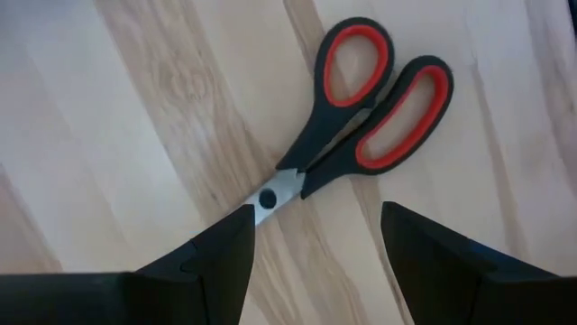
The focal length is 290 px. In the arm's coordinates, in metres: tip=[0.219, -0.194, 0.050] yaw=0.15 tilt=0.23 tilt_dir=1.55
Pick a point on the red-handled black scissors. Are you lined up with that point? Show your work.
Red-handled black scissors: pixel (301, 176)
Spot straight below the gripper: (305, 185)
Error right in the picture ≈ -0.002 m
Error up in the picture ≈ 0.004 m
Picture right, in the arm's axes = (cos(yaw), sin(yaw)) = (cos(0.15), sin(0.15)) = (0.989, 0.149)
Picture up, in the arm's axes = (-sin(yaw), cos(yaw)) = (-0.149, 0.989)
Move = error right × picture right + error up × picture up = -0.002 × (0.989, 0.149) + 0.004 × (-0.149, 0.989) = (-0.003, 0.004) m
Goal = tip + move = (0.219, -0.194) + (-0.003, 0.004) = (0.216, -0.190) m
Distance to move = √((-0.003)² + 0.004²) = 0.005 m
Lined up (within 0.02 m)? 0.005 < 0.02, so yes
